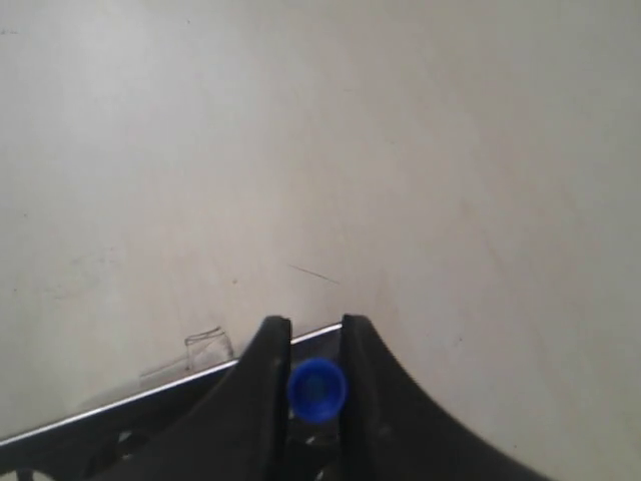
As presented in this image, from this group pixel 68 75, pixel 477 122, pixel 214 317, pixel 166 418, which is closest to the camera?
pixel 166 418

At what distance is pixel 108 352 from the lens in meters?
0.215

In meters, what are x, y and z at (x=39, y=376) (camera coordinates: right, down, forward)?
(-0.117, 0.065, 0.209)

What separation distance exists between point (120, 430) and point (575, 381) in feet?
0.683

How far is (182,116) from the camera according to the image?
0.250m

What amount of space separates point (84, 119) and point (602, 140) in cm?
27.6

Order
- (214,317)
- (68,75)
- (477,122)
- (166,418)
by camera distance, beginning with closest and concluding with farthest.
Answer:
(166,418)
(214,317)
(68,75)
(477,122)

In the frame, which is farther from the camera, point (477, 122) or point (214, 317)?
point (477, 122)

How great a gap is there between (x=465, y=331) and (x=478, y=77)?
14.2 centimetres

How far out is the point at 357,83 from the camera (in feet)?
0.884

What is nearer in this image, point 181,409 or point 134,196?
point 181,409

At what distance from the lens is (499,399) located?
233 mm

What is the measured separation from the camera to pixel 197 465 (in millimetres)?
61

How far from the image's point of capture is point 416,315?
239mm

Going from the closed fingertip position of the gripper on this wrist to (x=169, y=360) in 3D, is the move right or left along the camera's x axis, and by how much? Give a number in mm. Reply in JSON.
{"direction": "left", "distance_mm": 65}

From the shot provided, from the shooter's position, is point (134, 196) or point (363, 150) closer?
point (134, 196)

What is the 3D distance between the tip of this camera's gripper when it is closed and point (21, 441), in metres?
0.080

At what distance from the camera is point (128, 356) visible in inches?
8.48

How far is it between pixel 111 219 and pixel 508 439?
0.686ft

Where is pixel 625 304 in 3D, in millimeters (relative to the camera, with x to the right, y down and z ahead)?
(156, 43, 255)

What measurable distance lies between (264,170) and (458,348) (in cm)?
12.8

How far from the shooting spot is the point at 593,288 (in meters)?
0.255

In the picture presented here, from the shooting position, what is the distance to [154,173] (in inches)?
9.43

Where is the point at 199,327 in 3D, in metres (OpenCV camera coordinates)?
(-0.054, 0.048, 0.223)

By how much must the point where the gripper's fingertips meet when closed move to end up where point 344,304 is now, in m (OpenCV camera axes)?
(0.012, 0.008, 0.115)

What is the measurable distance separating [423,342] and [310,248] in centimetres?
7.0

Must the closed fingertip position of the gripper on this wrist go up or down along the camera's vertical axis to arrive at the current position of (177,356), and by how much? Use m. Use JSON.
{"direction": "down", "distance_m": 0.028}
